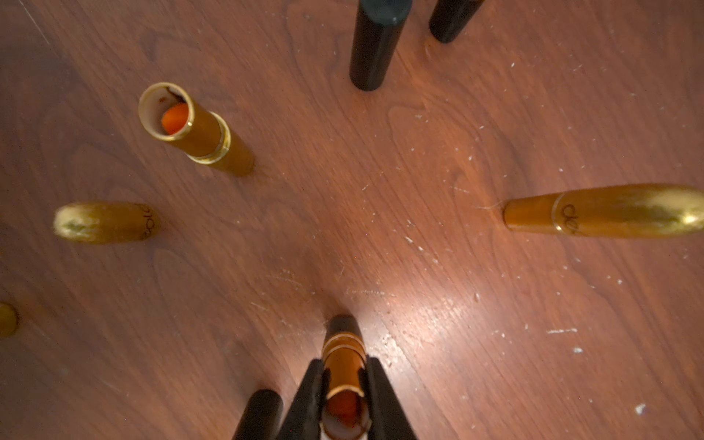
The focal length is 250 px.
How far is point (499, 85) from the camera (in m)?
0.144
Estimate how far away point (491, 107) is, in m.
0.144
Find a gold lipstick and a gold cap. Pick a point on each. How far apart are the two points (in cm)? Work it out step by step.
Gold lipstick: at (636, 213), depth ≈ 8.6 cm
Gold cap: at (89, 222), depth ≈ 10.1 cm
Gap across the image ≈ 20.7 cm
Depth gap = 10.1 - 8.6 = 1.5 cm
Total distance = √(gap across the image² + depth gap²) = √(20.7² + 1.5²) = 20.8 cm
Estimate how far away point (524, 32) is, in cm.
14.4
